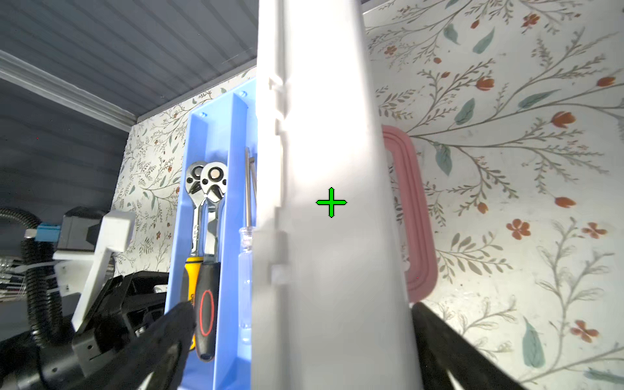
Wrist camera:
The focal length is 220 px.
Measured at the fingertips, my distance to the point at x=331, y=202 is 5.0 cm.
